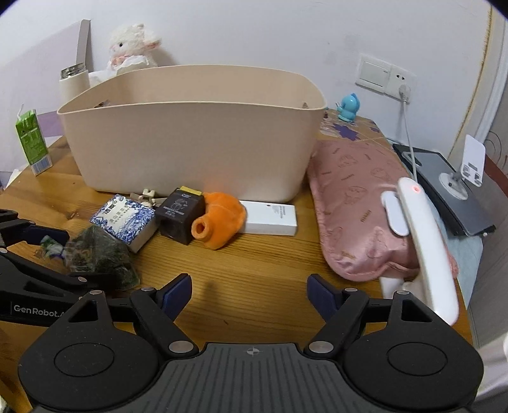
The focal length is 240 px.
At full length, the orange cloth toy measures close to 2 inches.
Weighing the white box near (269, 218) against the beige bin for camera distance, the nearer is the beige bin.
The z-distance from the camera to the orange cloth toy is 8 inches.
